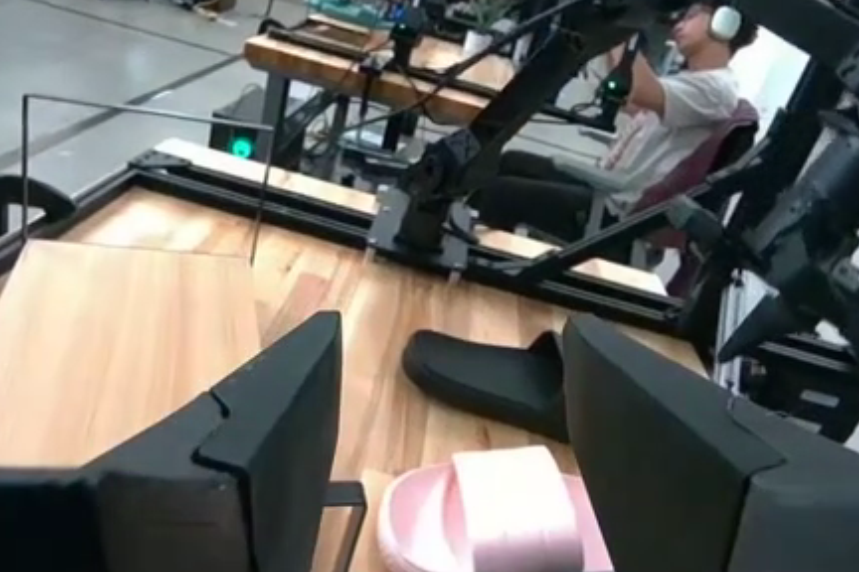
> Which direction, left or right, would the pink slide at (486, 517) travel in this view if relocated to the gripper's other side?
Left
> If the gripper must move toward the pink slide at (486, 517), should it shift right or left in the camera image?
Right
